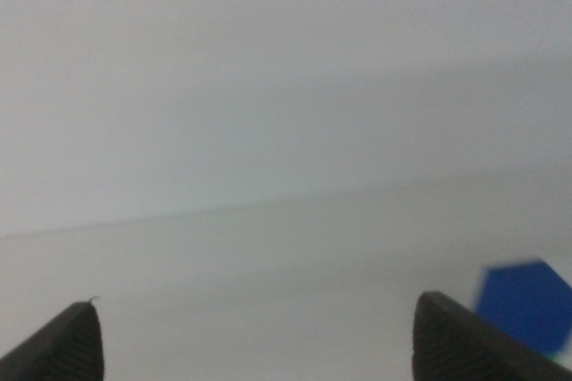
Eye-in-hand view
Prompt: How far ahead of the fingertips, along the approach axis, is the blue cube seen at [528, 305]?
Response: It's 20.8 cm.

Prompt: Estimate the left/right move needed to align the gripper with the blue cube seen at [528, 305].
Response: Approximately 19.9 cm to the right.

